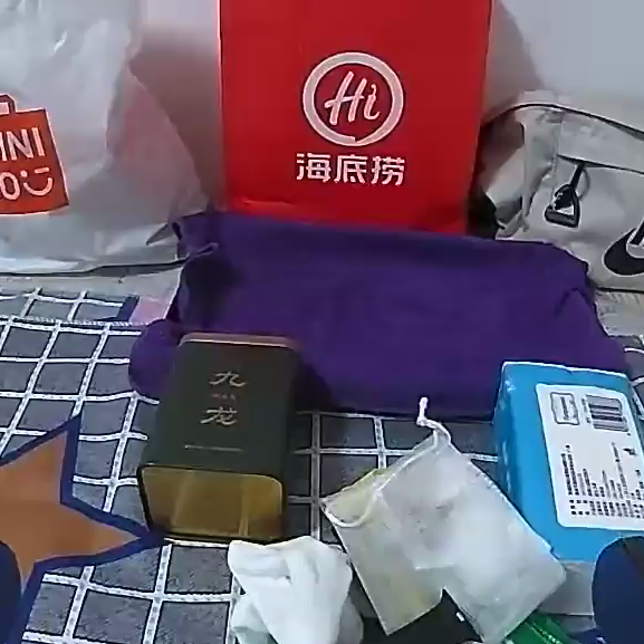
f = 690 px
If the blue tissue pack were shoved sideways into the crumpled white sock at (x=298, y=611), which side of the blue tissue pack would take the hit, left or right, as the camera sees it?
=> Left.
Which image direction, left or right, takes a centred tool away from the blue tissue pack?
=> Left.
